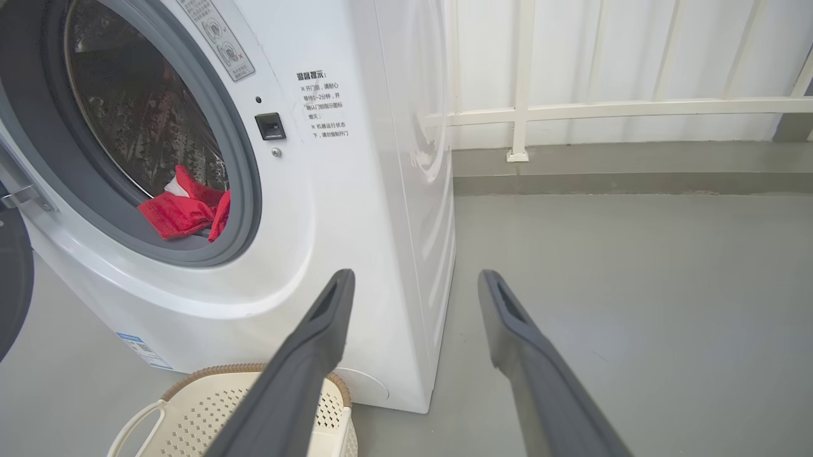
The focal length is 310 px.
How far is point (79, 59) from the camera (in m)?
0.343
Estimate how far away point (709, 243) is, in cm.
64.1
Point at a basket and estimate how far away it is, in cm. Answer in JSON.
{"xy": [199, 404], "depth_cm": 43.0}
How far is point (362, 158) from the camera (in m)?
0.225
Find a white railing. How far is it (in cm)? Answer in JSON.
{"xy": [662, 106], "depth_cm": 75.8}
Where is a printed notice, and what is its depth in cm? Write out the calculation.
Position in the image: (320, 91)
Endpoints: (316, 70), (331, 138)
Size in pixels = √((331 − 316)² + (138 − 70)²) = 70 px
Real size ≈ 4.4 cm
Depth = focal length × real size ÷ size in pixels = 310 × 4.4 ÷ 70 = 19.5 cm
